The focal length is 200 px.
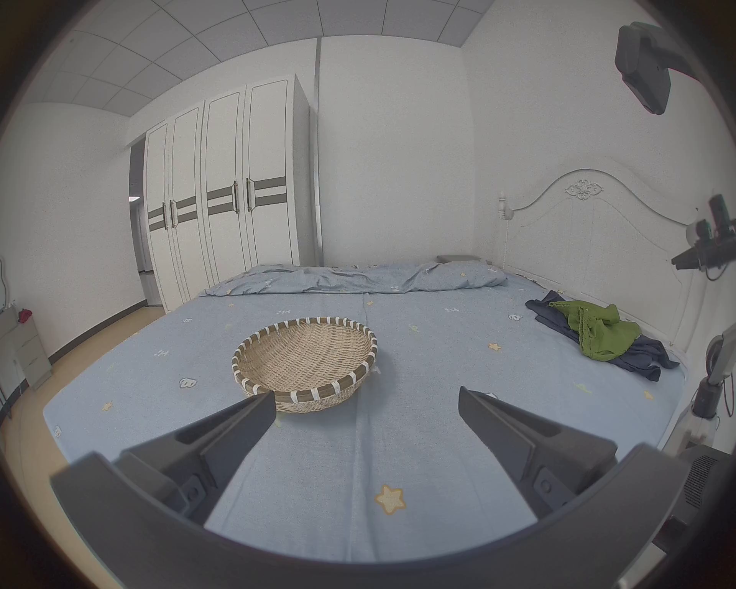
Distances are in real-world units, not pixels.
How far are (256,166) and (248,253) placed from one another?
2.074ft

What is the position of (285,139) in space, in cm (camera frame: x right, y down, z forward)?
(-56.6, -107.1, 109.3)

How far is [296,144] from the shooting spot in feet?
3.921

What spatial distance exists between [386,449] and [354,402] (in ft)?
0.335

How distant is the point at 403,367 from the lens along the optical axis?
1.326 feet

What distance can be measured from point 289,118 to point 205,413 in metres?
1.654

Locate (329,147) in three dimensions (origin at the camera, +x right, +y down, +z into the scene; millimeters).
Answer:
(-351, -1354, 1559)

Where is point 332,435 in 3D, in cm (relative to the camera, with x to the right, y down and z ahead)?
(-5.2, 20.7, 25.4)

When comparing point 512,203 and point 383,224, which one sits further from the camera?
point 383,224

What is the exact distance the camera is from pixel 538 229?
0.950 meters

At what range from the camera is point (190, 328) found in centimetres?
55.4

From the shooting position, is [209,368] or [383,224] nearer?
[209,368]

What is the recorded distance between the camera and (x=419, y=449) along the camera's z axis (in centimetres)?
22.9

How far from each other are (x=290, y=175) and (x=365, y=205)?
30.10 inches

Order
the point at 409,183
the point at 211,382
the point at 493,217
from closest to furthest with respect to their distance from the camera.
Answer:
the point at 211,382 < the point at 493,217 < the point at 409,183

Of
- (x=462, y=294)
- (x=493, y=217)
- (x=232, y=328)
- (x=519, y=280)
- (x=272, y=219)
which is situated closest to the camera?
(x=232, y=328)

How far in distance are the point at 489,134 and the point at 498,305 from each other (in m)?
1.610

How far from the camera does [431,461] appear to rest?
0.210 metres

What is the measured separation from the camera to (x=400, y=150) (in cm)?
159.5

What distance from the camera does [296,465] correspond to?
20.2 cm

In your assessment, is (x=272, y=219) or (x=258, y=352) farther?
(x=272, y=219)

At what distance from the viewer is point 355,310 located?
697 millimetres

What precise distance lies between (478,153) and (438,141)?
15.58 inches
